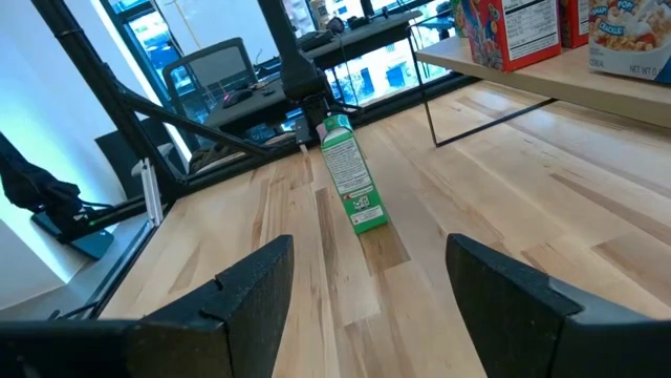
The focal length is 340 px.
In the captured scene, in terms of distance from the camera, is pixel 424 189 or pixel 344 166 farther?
pixel 424 189

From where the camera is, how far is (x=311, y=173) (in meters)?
0.61

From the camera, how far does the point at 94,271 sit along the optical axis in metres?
2.79

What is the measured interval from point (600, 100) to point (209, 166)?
2.608 ft

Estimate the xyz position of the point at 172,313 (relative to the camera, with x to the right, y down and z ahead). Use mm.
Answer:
(-30, 22, 60)

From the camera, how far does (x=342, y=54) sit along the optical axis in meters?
1.07

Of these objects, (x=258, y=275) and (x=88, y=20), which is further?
(x=88, y=20)

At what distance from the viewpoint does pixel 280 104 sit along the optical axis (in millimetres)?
1080

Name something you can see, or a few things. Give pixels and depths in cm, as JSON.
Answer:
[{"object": "green box", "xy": [351, 189], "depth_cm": 37.5}]

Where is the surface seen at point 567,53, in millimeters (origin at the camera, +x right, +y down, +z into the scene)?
(168, -101, 251)

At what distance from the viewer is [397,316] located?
0.934 ft

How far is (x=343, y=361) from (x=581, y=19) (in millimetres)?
312

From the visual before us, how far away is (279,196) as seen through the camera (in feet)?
1.89

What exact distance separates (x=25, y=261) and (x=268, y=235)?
10.327ft

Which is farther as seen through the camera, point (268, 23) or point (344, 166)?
point (268, 23)

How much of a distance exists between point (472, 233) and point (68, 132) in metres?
3.92

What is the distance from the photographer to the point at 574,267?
26.6 cm

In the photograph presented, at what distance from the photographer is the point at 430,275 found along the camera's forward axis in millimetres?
311
